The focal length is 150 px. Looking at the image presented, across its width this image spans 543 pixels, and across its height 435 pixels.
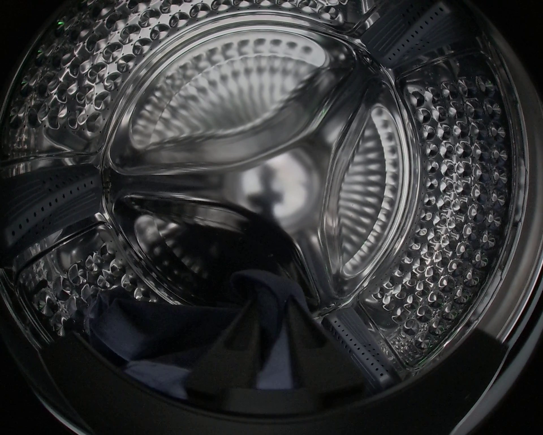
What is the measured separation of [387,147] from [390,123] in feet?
0.141

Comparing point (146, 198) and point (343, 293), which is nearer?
point (146, 198)

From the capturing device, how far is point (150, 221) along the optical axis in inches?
6.87

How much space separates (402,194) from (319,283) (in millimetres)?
212

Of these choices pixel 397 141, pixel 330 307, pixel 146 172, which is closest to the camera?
pixel 146 172

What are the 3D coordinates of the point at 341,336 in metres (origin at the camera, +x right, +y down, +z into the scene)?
(0.098, 0.166, 0.155)

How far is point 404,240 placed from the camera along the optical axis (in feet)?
0.637

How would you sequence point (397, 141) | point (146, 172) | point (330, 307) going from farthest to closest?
point (330, 307) → point (397, 141) → point (146, 172)

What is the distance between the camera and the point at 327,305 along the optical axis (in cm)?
23.3

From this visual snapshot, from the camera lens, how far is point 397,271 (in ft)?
0.613

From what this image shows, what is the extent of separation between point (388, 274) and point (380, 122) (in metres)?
0.258

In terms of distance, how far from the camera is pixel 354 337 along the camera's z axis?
146mm

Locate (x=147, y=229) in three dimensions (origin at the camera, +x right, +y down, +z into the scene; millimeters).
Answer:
(-186, 20, 179)

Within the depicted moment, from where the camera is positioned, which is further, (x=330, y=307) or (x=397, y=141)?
(x=330, y=307)

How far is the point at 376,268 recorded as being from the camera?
0.225 m

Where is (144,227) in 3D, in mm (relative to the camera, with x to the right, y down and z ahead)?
(-190, 17, 176)

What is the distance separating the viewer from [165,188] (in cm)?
14.4

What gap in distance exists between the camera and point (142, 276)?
0.173 m

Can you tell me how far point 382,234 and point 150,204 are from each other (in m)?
0.374

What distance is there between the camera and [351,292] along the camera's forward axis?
23.1 centimetres

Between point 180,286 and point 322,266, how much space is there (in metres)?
0.230

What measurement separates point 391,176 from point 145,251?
43.7cm
